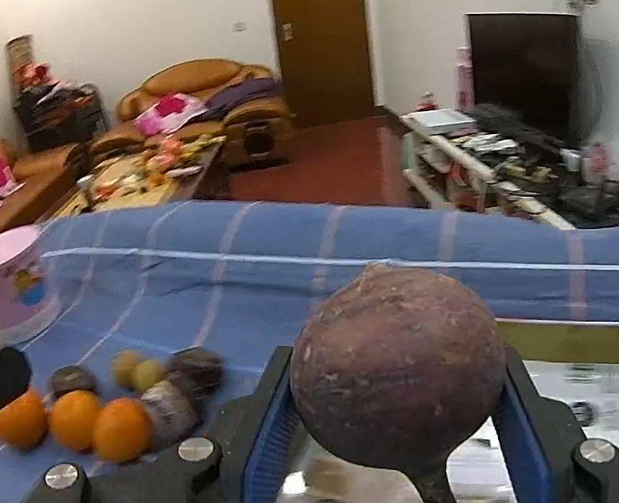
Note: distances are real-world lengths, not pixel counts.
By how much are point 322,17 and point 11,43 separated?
10.275ft

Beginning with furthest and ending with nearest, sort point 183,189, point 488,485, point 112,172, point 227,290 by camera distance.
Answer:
point 112,172
point 183,189
point 227,290
point 488,485

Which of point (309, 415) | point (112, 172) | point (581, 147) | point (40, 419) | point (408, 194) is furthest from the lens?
point (408, 194)

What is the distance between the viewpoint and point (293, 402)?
4.10 inches

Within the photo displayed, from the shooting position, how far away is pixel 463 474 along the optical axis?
8.37 inches

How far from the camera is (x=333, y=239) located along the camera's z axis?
35.5 centimetres

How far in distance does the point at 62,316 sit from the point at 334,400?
42.8 cm

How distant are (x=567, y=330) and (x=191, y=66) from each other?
4078 mm

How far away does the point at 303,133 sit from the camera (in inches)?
168.69

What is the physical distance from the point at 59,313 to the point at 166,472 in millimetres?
432

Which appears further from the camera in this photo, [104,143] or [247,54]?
[247,54]

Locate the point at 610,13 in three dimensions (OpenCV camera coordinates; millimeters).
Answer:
(927, -766, 1128)

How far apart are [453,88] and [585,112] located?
132.8 centimetres

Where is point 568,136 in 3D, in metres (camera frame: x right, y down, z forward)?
(0.837, -0.379, 1.344)

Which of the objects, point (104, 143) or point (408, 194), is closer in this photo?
point (408, 194)

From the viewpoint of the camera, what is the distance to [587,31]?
1.27 metres

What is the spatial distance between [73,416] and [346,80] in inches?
173.66

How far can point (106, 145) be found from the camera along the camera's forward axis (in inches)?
127.01

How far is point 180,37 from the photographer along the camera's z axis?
3914 mm

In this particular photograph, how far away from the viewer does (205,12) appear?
12.662 ft

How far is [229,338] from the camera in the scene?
351 millimetres

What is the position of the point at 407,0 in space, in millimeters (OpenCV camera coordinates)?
(665, -1848, 3061)

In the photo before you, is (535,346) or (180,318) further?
(180,318)
